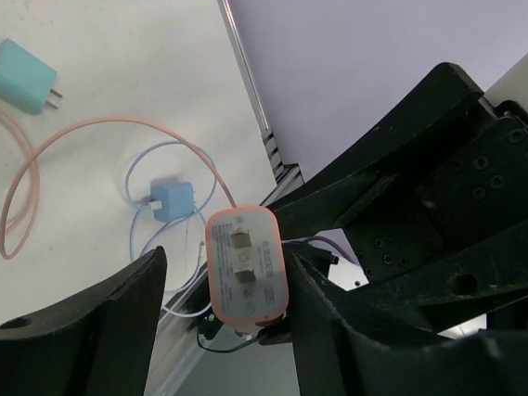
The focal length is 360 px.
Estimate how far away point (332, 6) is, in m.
0.546
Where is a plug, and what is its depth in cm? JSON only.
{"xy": [19, 78], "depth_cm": 28.9}
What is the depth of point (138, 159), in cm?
41.4
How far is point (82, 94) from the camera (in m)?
0.361
